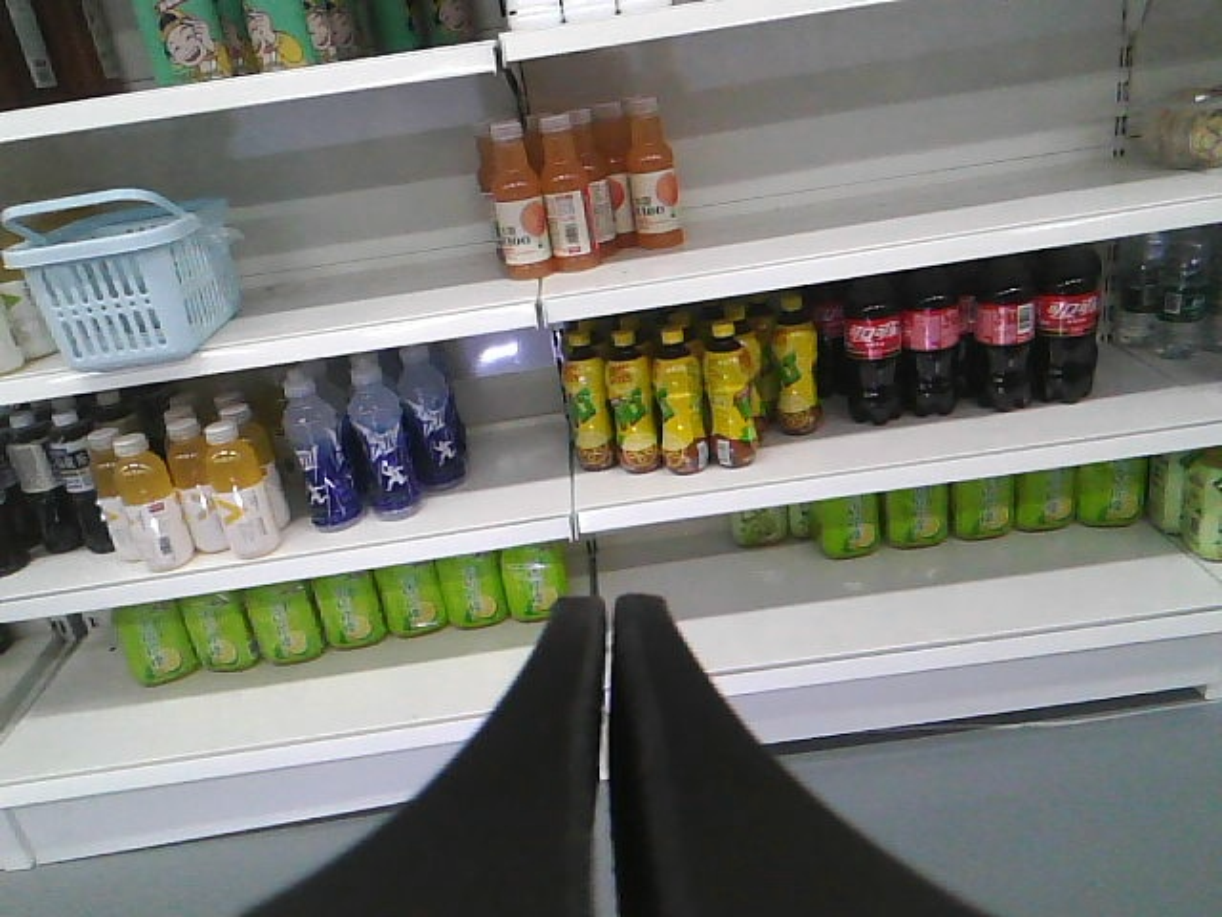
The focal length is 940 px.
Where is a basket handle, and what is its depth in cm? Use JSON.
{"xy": [121, 195], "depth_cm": 104.6}
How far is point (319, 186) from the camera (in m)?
1.423
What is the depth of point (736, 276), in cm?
114.3
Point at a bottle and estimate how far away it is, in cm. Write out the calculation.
Pixel: (652, 157)
Opposite edges: (630, 175), (675, 169)
Size in pixels = √((675 - 630)² + (175 - 169)²) = 45 px
Physical size ≈ 6.2 cm
Depth = focal length · physical size / size in pixels = 940 · 6.2 / 45 = 129.5 cm
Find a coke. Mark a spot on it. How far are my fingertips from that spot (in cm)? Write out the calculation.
Where the fingertips would meet: at (607, 665), depth ≈ 12.0 cm
Coke: at (1066, 304), depth ≈ 127.9 cm
Forward = object depth - fingertip depth = 127.9 - 12.0 = 115.9 cm
Right of the fingertips ≈ 61.8 cm
Down from the fingertips ≈ -19.8 cm
Total distance = √(forward² + right² + down²) = √(115.9² + 61.8² + (-19.8)²) = 132.8 cm
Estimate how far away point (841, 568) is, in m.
1.490
